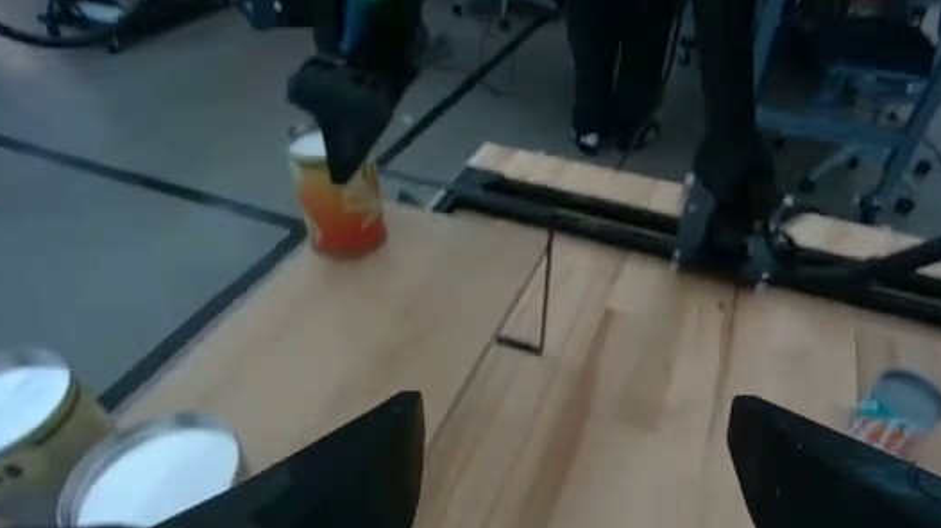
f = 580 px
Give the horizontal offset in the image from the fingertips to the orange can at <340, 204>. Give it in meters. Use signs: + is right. -0.171
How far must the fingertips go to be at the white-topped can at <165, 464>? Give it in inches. 8.7
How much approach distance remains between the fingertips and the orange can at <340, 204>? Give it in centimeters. 37.7
